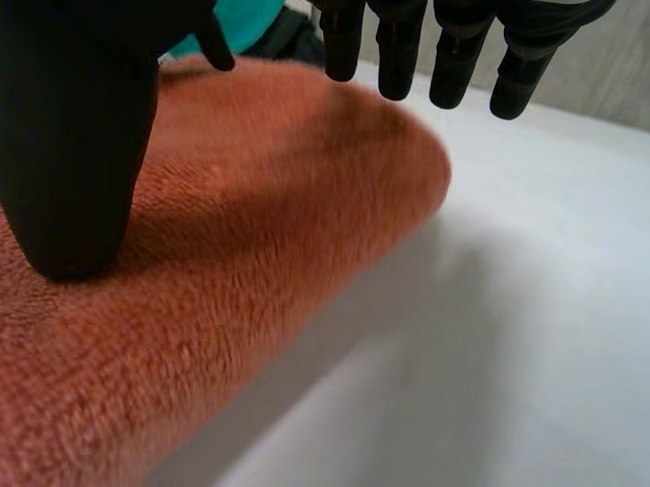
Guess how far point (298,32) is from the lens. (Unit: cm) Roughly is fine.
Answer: 48 cm
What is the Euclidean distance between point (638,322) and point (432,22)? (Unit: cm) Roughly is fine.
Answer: 63 cm
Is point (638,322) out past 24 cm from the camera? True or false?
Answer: false
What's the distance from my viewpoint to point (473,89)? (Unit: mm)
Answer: 624 mm
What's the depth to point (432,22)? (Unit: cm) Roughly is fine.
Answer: 66 cm
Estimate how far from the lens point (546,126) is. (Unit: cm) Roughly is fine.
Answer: 46 cm
